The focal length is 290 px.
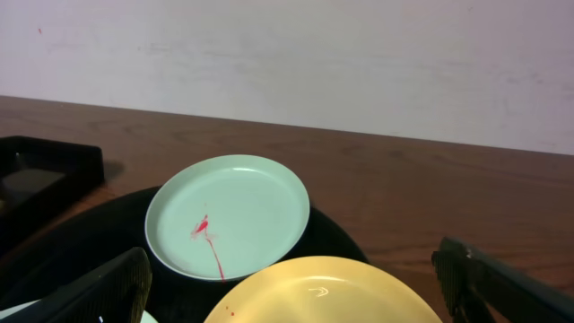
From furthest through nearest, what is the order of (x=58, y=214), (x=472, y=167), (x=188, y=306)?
(x=472, y=167)
(x=58, y=214)
(x=188, y=306)

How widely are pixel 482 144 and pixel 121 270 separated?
0.648 m

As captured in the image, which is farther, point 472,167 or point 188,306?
point 472,167

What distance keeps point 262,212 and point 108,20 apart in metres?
0.519

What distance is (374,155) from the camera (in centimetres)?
51.7

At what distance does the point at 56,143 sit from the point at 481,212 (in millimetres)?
622

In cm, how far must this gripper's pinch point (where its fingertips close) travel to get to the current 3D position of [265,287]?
18.7

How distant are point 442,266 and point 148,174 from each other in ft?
1.421

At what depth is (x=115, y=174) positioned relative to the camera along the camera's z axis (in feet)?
1.434

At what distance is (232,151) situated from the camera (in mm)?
511

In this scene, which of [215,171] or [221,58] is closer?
[215,171]

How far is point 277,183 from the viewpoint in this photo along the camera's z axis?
1.259 ft

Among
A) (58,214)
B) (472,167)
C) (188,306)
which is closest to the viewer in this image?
(188,306)

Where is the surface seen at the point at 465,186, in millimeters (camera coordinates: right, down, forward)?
(278, 40, 442)

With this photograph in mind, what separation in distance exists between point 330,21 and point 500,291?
508mm

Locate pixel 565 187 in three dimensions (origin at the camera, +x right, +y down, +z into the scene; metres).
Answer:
(0.440, 0.042, 0.452)

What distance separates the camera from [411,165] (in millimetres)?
490

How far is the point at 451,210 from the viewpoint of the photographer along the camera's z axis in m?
0.391

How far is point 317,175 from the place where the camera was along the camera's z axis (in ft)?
1.491

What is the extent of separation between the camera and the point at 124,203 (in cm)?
36.0

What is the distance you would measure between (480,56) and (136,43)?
644 millimetres

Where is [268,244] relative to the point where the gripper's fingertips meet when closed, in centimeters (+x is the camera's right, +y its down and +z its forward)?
(-1.7, 5.6, 21.8)

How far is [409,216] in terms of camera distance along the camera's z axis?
1.237 ft

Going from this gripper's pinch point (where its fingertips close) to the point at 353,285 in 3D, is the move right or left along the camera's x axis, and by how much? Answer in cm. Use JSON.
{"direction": "right", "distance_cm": 6.4}

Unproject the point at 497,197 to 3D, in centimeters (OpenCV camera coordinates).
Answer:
(31.0, 5.5, 41.9)

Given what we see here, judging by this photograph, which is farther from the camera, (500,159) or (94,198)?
(500,159)

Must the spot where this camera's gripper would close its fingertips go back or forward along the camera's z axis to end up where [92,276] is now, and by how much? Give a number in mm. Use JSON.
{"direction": "back", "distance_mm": 22}
